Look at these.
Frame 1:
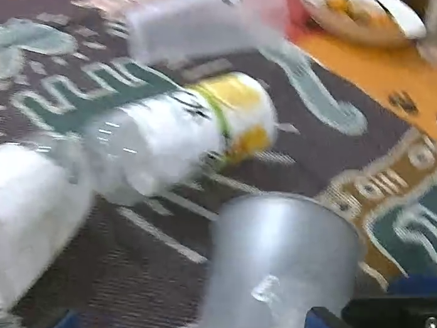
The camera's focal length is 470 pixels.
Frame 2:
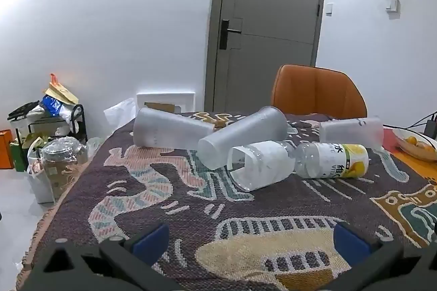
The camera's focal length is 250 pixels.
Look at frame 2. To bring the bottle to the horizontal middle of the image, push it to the left.
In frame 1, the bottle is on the left.
